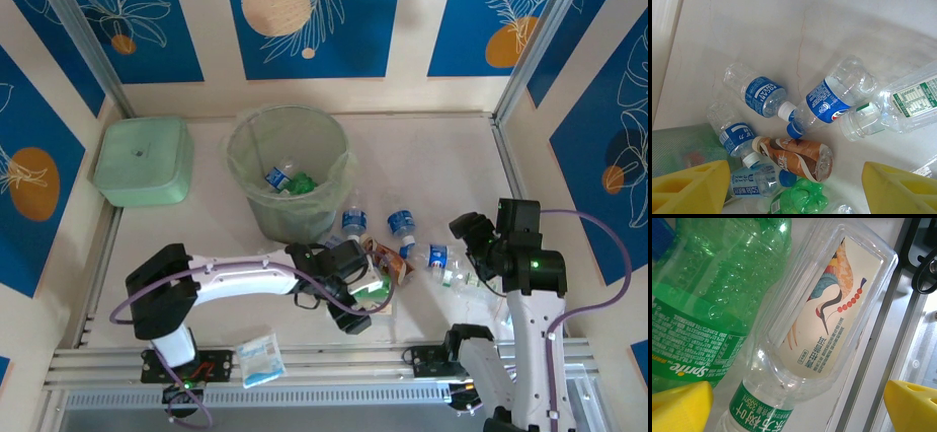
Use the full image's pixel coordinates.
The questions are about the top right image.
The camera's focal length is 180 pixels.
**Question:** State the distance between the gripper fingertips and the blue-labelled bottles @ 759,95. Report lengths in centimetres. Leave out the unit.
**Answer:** 20.8

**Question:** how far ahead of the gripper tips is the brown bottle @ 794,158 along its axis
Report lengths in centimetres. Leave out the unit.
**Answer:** 13.5

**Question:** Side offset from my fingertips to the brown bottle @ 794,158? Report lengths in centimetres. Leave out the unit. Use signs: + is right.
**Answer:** -0.1

